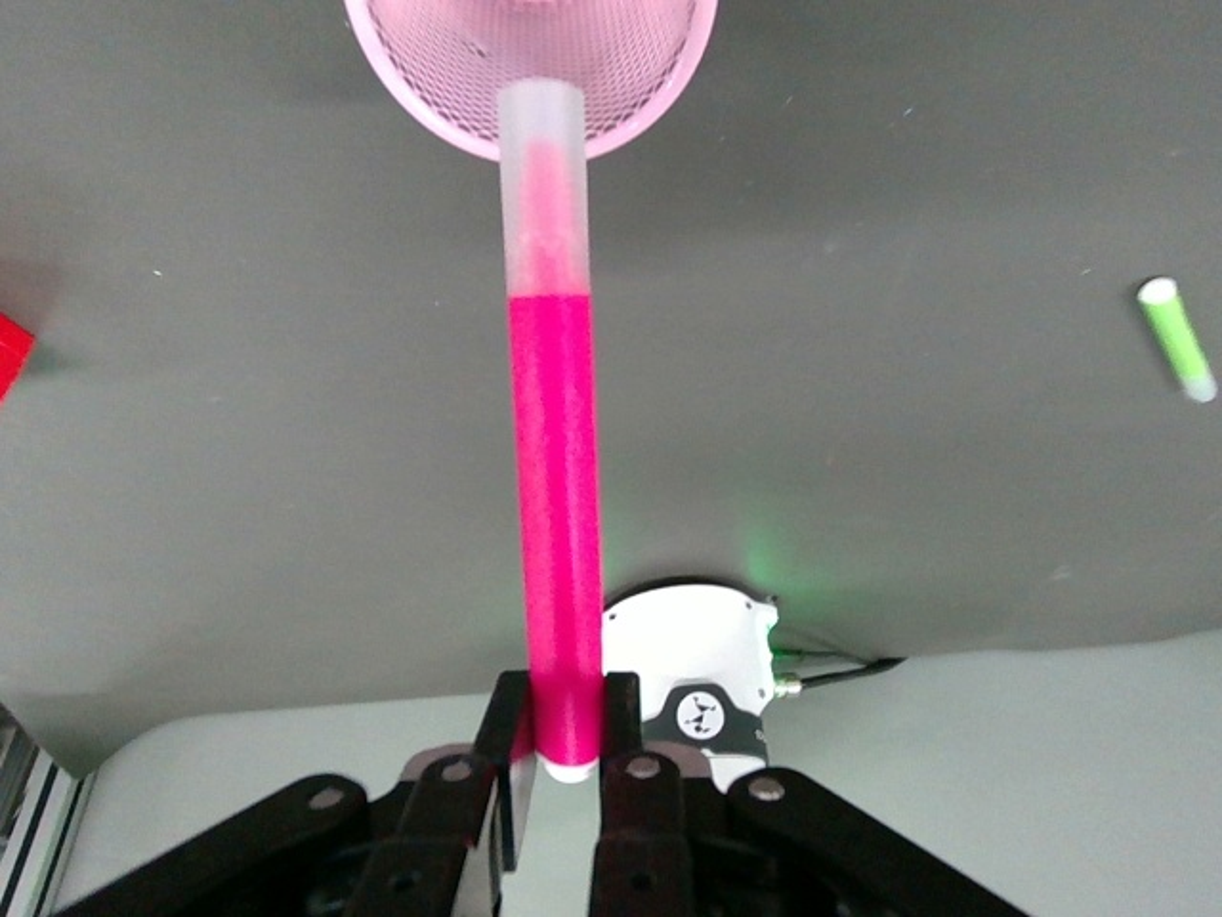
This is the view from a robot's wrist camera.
**Do you know how wide the pink marker at pixel 541,109 is? Use centimetres.**
1.4 centimetres

**From the image, estimate how long the pink marker at pixel 541,109 really is.
A: 13.0 centimetres
B: 6.3 centimetres**
A

